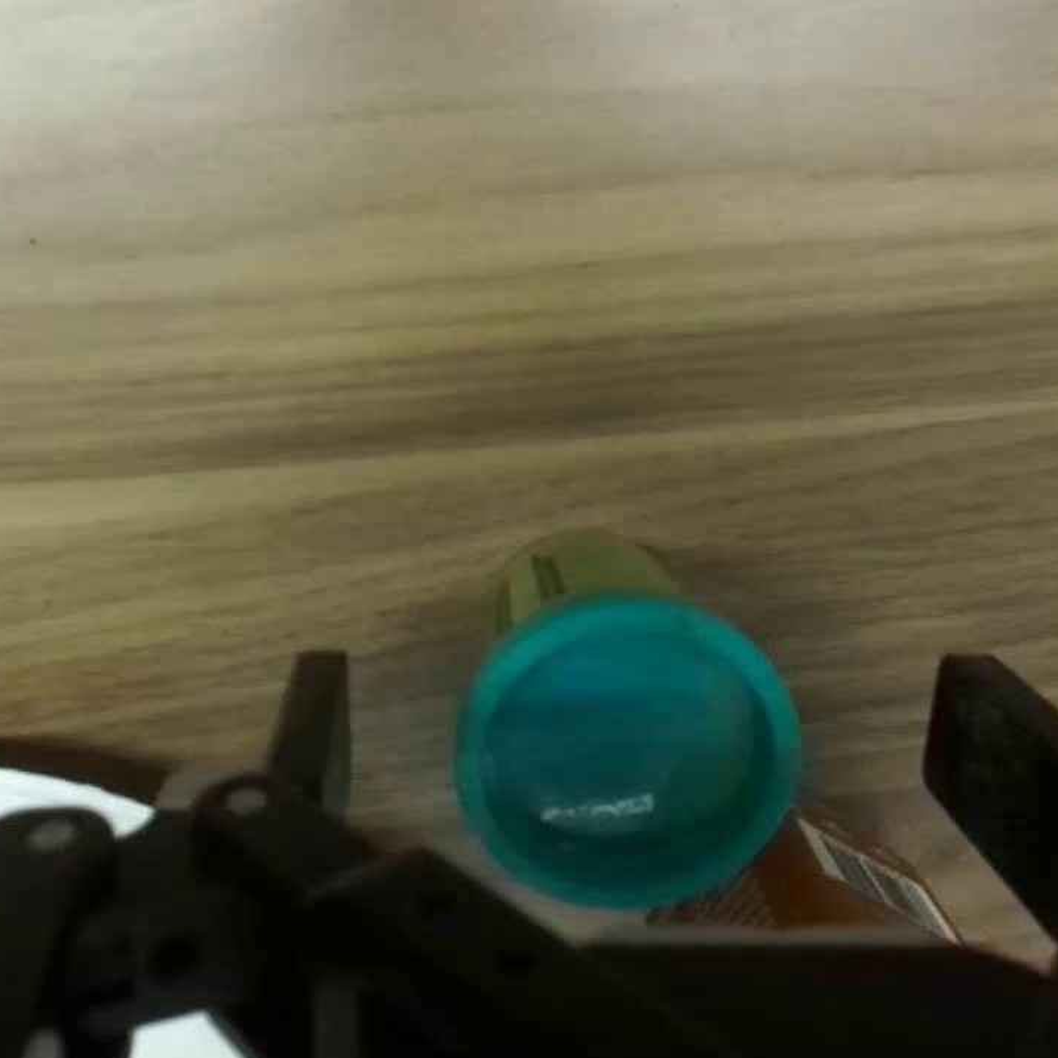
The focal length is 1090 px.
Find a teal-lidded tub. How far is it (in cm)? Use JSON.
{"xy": [626, 748], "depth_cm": 16.5}
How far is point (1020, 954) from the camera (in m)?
0.236
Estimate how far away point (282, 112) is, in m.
0.184
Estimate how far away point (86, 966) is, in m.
0.100
